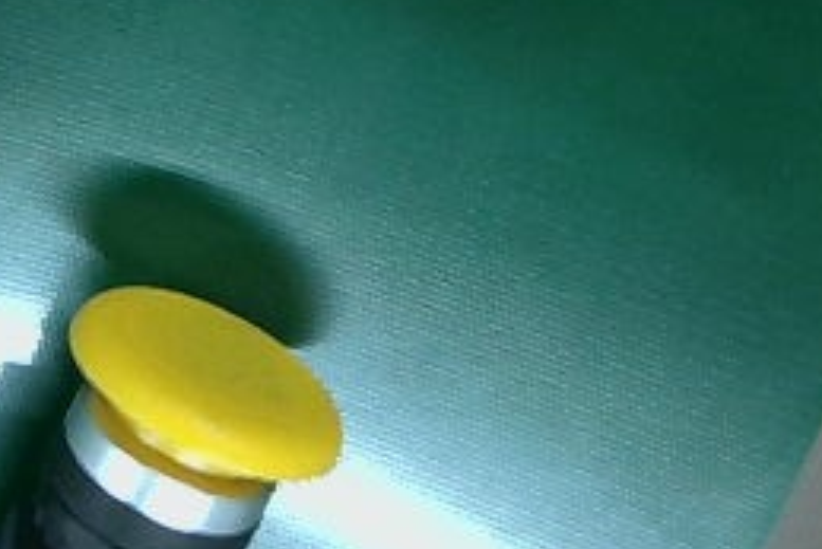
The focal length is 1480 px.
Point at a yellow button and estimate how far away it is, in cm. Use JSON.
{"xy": [201, 379], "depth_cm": 18.8}
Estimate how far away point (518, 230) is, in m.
0.204
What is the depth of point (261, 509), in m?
0.198
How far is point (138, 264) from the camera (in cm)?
20.4
